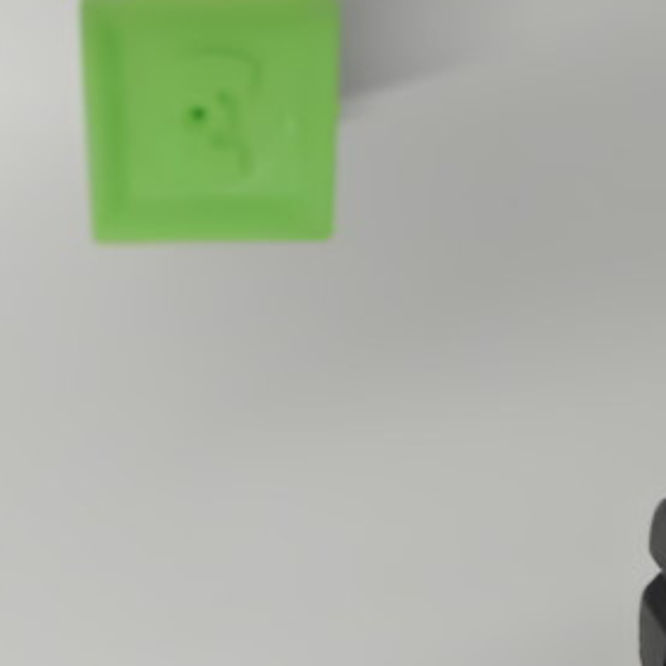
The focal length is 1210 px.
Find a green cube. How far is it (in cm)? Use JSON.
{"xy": [208, 63], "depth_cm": 25.9}
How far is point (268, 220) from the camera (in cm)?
26.8
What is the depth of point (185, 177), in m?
0.266
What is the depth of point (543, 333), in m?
0.384
